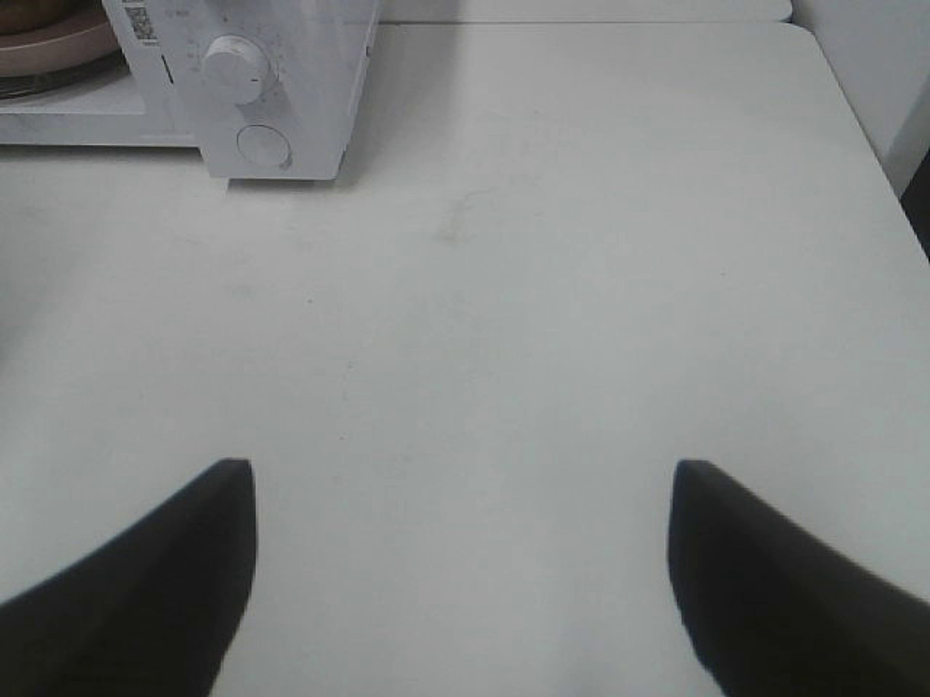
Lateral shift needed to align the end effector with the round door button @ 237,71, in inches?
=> left: 5.0
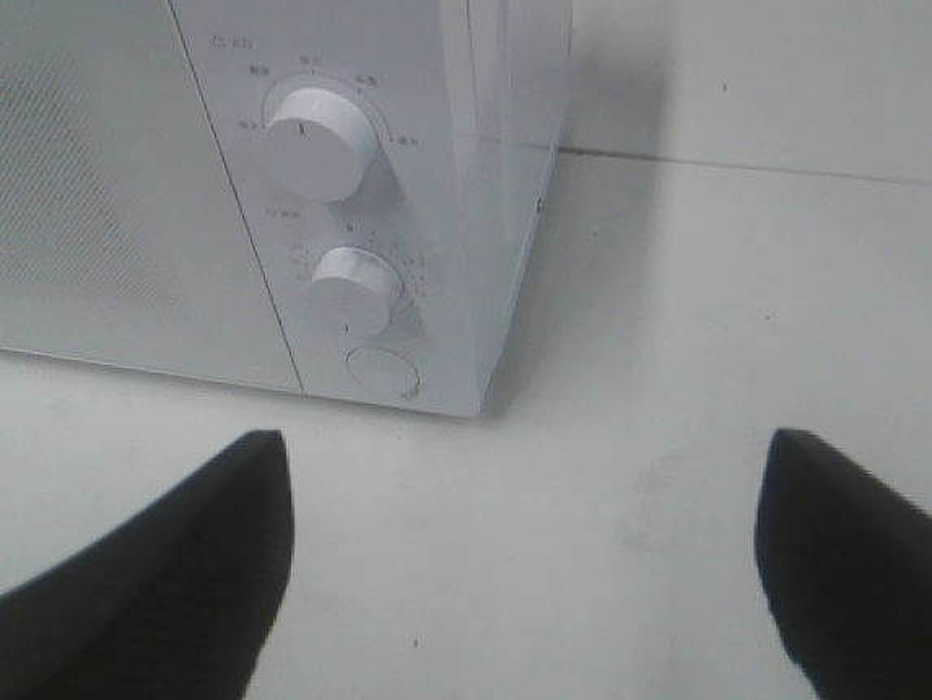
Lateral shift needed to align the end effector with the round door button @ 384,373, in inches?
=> left: 2.3
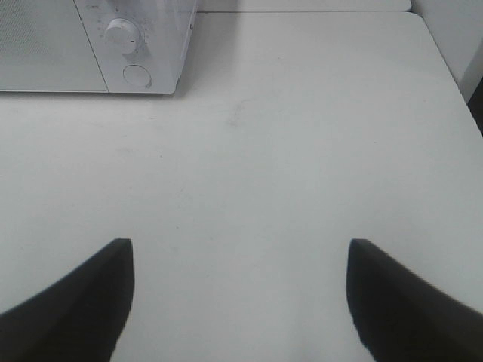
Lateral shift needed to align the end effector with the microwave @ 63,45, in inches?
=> left: 8.3
